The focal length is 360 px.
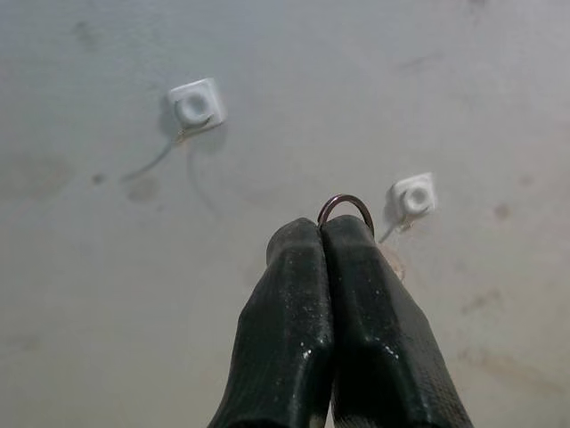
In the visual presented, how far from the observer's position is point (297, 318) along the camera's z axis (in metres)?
0.058

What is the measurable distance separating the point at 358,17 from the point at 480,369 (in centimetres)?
48.3

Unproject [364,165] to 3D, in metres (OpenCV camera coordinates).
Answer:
(0.090, -0.050, 0.410)

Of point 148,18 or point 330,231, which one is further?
point 148,18

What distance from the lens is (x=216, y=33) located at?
355 millimetres

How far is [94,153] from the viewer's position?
36.6cm

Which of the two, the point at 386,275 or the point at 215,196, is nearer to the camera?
the point at 386,275

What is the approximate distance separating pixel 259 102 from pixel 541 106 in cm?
34.0

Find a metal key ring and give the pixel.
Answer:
(346, 207)

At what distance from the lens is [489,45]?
0.408m

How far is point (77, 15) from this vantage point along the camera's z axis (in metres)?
0.336

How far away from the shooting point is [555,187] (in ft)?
1.504

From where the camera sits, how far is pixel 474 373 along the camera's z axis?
1.645 feet

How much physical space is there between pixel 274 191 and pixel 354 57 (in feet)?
0.545

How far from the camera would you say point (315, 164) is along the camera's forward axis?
0.400 meters

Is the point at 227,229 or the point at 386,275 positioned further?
the point at 227,229

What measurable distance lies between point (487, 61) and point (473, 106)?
52 millimetres

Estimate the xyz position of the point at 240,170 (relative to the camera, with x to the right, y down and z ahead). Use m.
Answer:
(-0.048, -0.042, 0.388)
